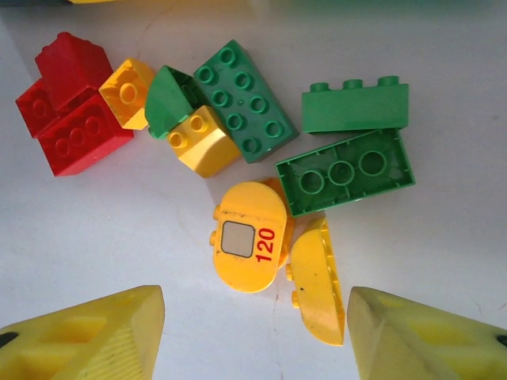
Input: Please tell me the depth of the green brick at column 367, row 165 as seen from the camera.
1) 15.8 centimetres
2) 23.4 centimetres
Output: 1
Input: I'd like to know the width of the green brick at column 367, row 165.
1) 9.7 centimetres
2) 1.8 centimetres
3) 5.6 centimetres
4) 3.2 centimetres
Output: 4
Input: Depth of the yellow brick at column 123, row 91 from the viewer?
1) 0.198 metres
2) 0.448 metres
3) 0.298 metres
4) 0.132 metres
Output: 1
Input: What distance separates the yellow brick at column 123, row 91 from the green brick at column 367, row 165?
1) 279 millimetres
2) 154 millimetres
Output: 2
